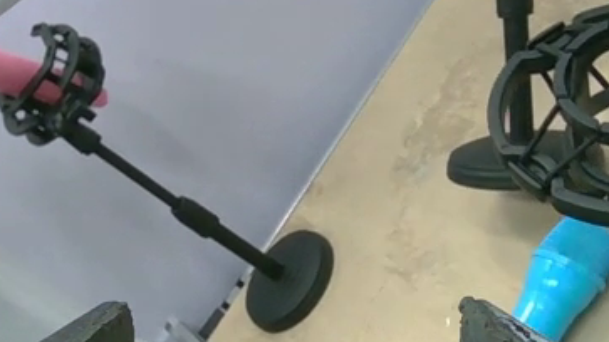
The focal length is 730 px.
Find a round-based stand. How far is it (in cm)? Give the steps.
Location: (281, 299)
Edge pixels: (260, 327), (319, 235)
Size in pixels = √((319 - 260)² + (327 - 235)²) = 109 px
Actual size ≈ 10.6 cm
Distance = focal length · actual size / size in pixels = 730 · 10.6 / 109 = 71.0 cm
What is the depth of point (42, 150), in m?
0.736
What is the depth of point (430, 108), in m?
0.725
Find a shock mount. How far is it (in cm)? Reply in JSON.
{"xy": [577, 178], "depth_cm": 24.4}
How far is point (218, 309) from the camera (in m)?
0.853
